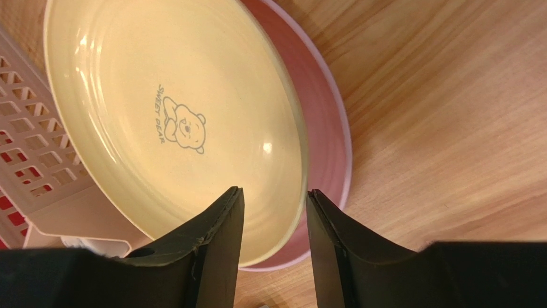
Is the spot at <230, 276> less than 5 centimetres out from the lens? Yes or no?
no
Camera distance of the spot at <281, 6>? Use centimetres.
about 17.3 centimetres
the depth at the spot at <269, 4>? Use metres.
about 0.169 metres
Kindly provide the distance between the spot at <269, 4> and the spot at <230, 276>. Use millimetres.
about 141 millimetres
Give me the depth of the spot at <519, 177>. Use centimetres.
about 14.7 centimetres
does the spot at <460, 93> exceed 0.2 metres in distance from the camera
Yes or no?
no
